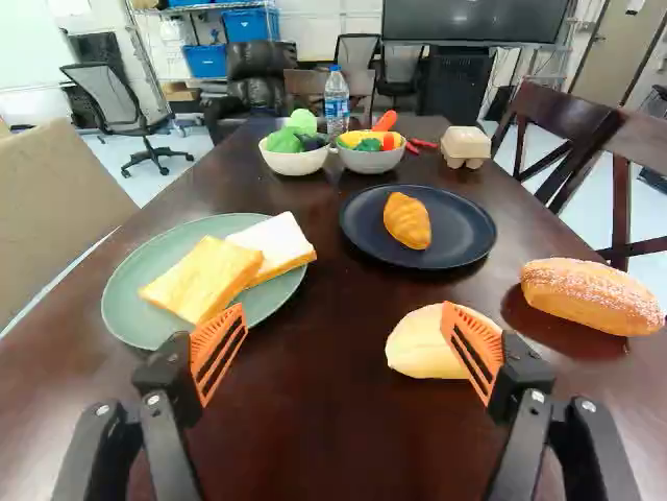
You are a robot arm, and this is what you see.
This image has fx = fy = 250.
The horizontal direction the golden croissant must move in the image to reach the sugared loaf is right.
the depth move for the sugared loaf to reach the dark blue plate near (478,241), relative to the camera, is farther
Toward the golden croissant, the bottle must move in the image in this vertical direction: down.
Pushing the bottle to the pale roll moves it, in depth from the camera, closer
